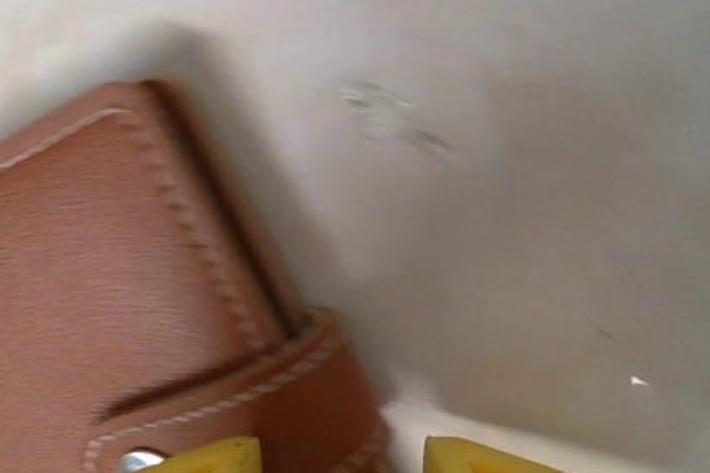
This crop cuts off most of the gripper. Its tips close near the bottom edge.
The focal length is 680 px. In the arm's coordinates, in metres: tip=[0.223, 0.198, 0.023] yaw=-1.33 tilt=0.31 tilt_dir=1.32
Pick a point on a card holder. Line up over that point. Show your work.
Card holder: at (48, 293)
Spot straight below the gripper: (347, 459)
Gap right in the picture ~ -0.045 m
Gap up in the picture ~ 0.020 m
Picture right, in the arm's axes = (cos(yaw), sin(yaw)) = (cos(-1.33), sin(-1.33)) = (0.238, -0.971)
Picture up, in the arm's axes = (-sin(yaw), cos(yaw)) = (0.971, 0.238)
Move = gap right * picture right + gap up * picture up = -0.045 * (0.238, -0.971) + 0.020 * (0.971, 0.238) = (0.009, 0.048) m
Target = tip + move = (0.223, 0.198) + (0.009, 0.048) = (0.232, 0.246) m
Distance to move = sqrt(0.009**2 + 0.048**2) = 0.049 m
Lined up to begin with (within 0.02 m)? 0.049 >= 0.02, so no
